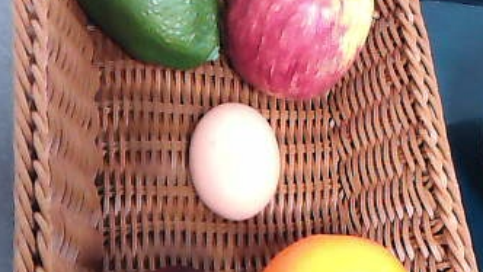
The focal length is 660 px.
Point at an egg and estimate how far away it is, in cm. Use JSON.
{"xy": [233, 143], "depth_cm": 30.6}
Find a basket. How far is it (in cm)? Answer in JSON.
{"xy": [111, 211], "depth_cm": 31.7}
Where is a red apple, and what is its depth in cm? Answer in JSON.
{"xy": [301, 5], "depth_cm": 30.1}
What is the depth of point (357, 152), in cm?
35.3
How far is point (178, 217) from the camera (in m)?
0.33
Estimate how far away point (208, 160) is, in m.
0.31
